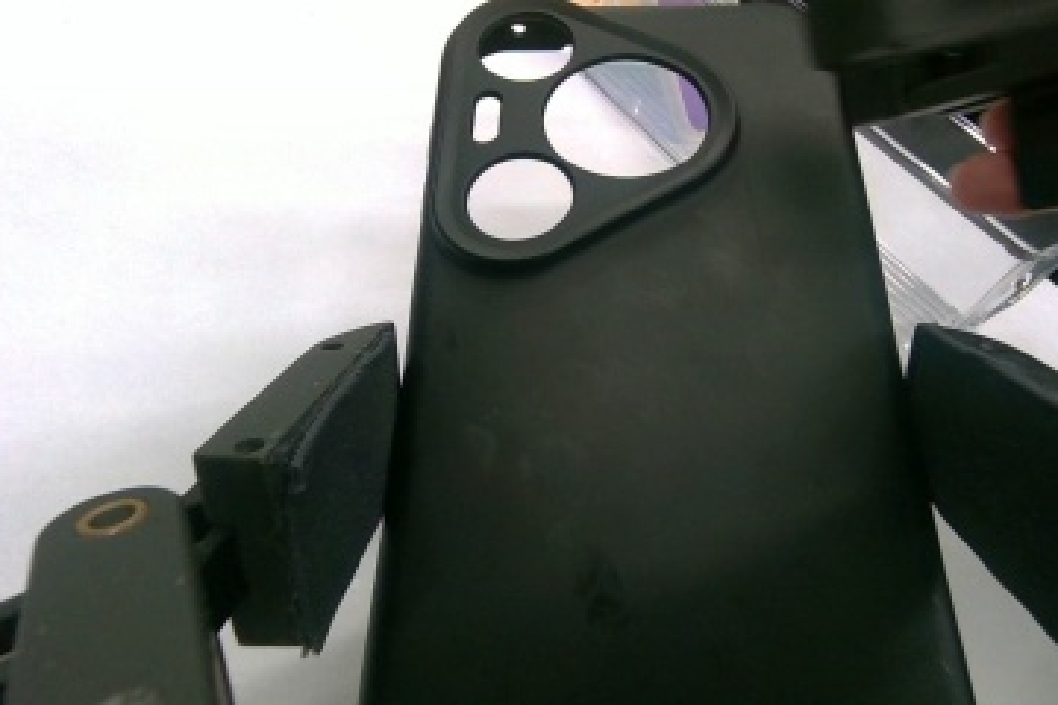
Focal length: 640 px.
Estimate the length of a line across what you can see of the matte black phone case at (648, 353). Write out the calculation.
Physical size ≈ 6.7 cm
Edges: (409, 352), (894, 355)
Size in the image = √((894 − 409)² + (355 − 352)²) = 485 px
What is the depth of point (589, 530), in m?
0.078
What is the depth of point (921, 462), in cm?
8.7
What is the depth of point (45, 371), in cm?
14.7
